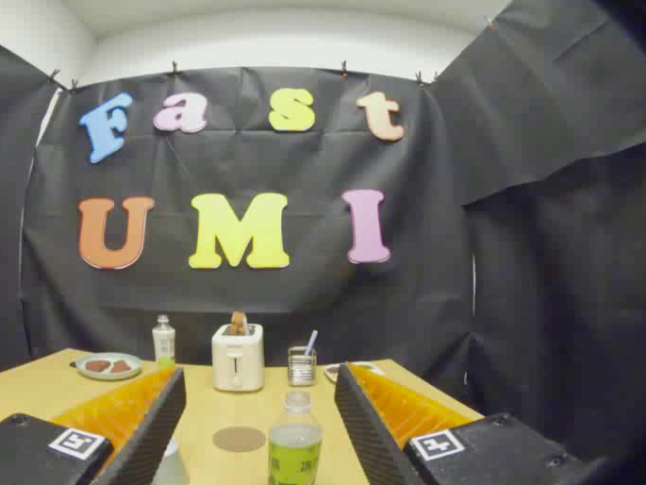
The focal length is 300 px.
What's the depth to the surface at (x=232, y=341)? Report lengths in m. 0.669
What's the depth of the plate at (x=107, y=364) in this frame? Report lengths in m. 0.646
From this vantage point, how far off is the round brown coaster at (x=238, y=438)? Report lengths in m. 0.433
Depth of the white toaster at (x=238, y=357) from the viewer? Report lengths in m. 0.663
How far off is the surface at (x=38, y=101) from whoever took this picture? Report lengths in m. 0.765
